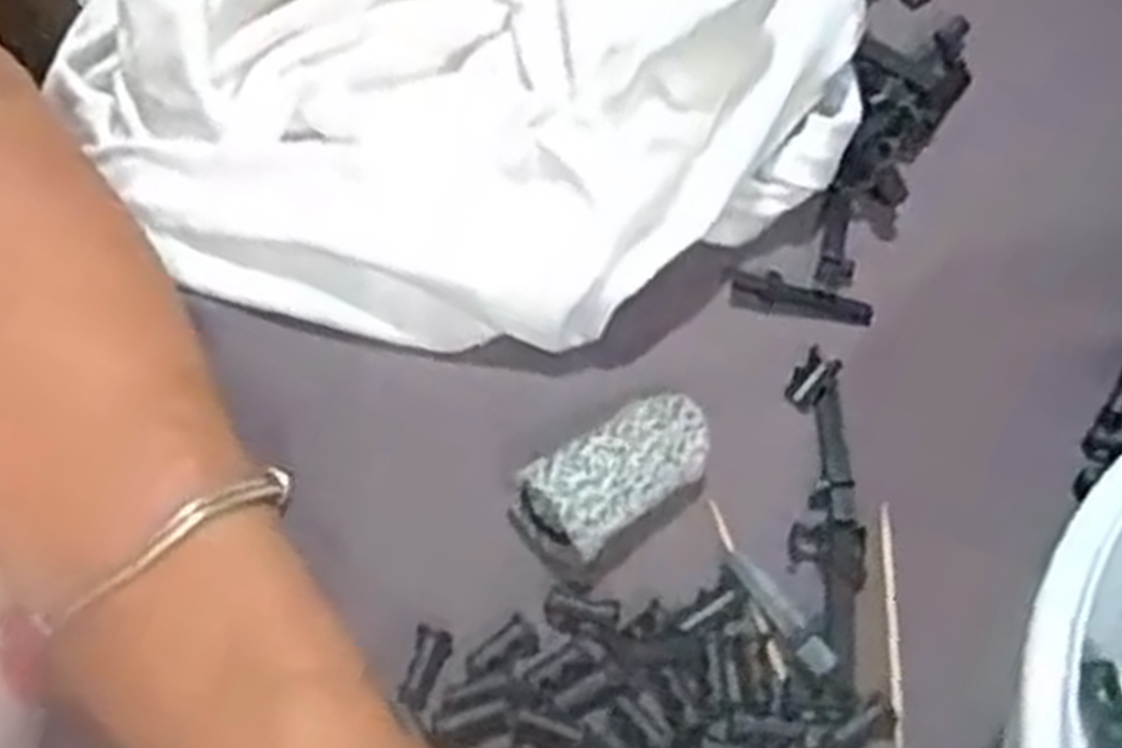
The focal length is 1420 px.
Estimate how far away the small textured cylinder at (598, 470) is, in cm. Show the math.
Endpoints: (528, 540), (702, 409)
Actual size ≈ 5.0 cm
Size in pixels = √((702 − 528)² + (540 − 409)²) = 218 px
Depth = focal length × actual size ÷ size in pixels = 1420 × 5.0 ÷ 218 = 32.6 cm
